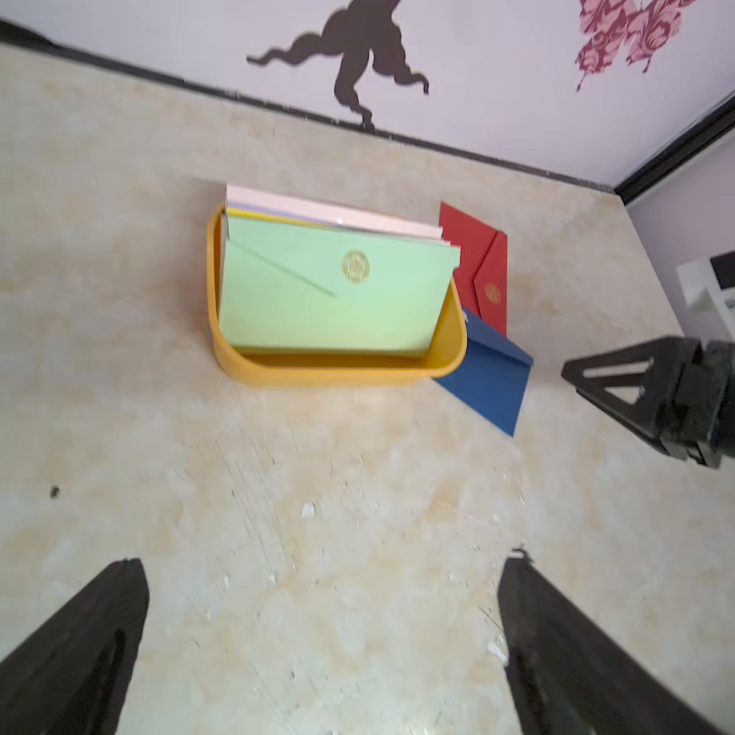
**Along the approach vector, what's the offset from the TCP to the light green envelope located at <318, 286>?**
Roughly 28.2 cm ahead of the tips.

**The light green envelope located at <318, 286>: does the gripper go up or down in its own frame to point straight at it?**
Go down.

